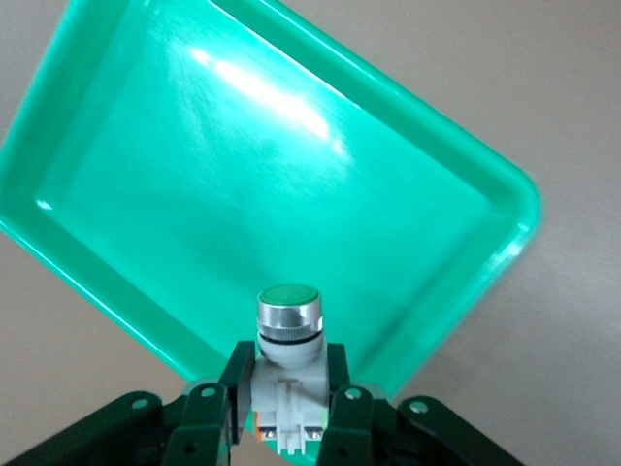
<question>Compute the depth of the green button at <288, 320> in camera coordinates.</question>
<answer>about 13.9 cm</answer>
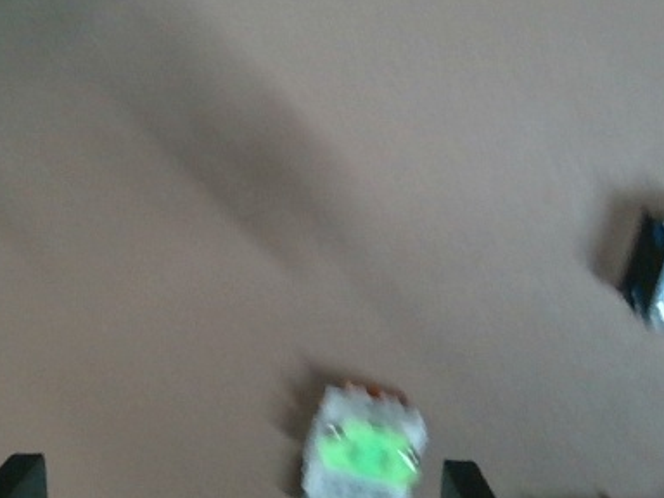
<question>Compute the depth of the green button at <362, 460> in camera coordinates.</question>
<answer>about 24.0 cm</answer>
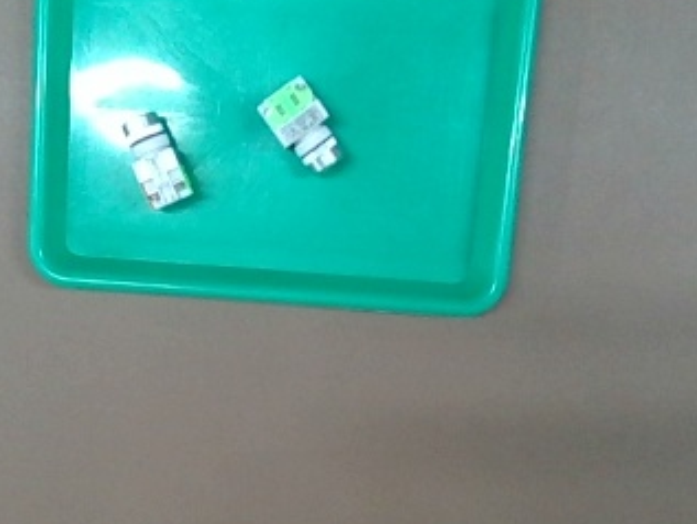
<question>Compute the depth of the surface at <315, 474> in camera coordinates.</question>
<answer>about 63.9 cm</answer>
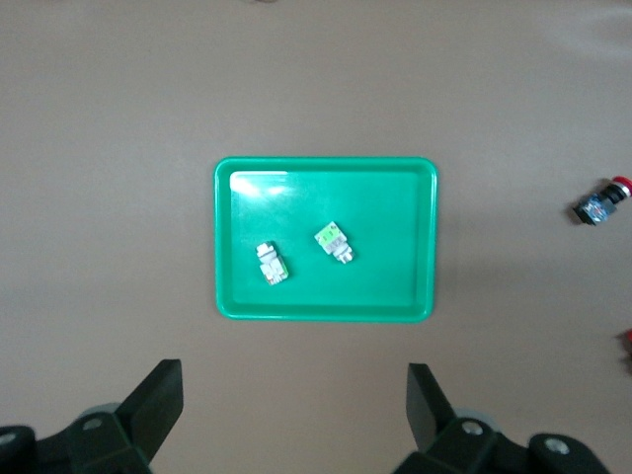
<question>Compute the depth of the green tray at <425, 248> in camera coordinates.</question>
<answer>about 58.8 cm</answer>
